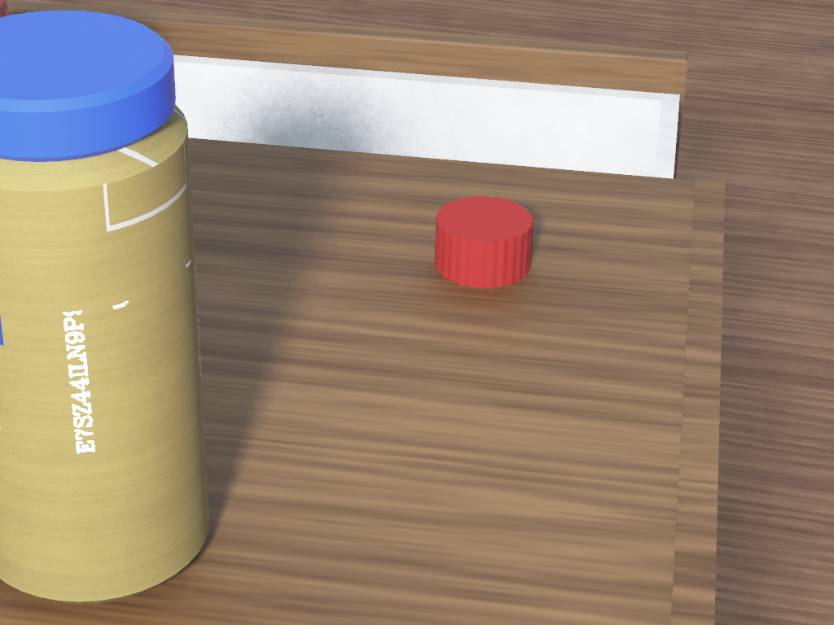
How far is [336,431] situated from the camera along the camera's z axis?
54.0 cm

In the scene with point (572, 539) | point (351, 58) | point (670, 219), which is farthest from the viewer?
point (351, 58)

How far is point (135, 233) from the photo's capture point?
41.6cm

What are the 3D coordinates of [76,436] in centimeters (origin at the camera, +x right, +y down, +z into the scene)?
(-8.2, 3.0, 43.7)

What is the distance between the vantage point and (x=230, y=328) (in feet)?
1.93

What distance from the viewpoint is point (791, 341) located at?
1.40 metres

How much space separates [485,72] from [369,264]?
23.3 centimetres

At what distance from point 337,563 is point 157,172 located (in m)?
0.13

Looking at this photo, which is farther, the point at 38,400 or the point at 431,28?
the point at 431,28

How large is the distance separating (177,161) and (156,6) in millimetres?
1592

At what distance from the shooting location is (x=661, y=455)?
1.746 ft

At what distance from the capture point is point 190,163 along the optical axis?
69.0 centimetres

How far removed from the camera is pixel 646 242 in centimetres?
64.3

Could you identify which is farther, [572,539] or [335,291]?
[335,291]

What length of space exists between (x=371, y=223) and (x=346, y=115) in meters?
0.20

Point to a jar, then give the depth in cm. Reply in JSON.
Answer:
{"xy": [96, 312], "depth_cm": 42.1}

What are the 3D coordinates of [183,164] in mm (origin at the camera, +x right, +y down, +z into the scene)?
(-55, -35, 426)

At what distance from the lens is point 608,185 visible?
26.78 inches
